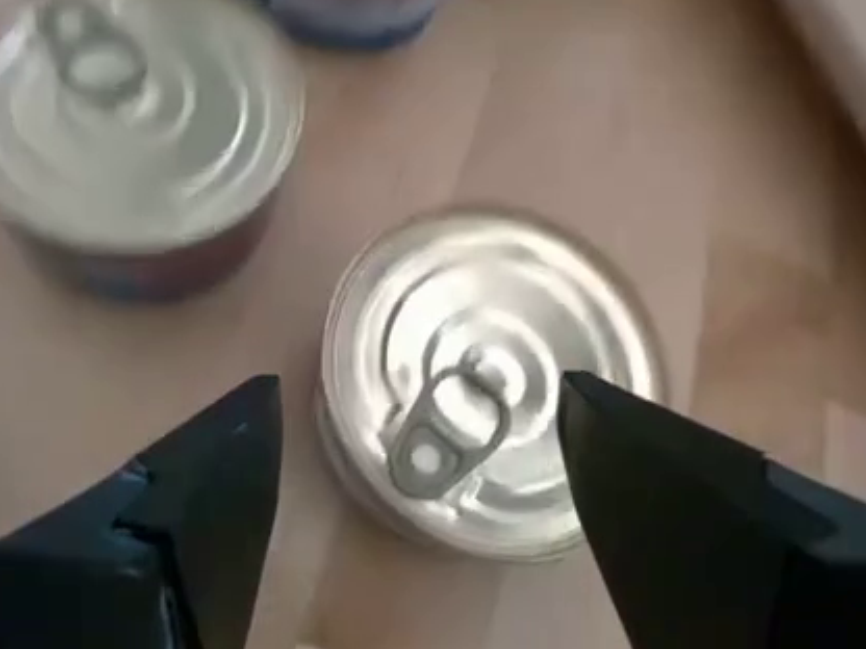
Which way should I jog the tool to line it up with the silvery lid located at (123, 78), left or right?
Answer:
left
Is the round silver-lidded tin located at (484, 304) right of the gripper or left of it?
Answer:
right
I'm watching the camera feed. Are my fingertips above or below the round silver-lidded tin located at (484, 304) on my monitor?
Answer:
below
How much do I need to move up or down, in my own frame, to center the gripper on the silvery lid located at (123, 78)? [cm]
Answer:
up: 4.7
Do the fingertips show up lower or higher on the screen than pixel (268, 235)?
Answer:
lower
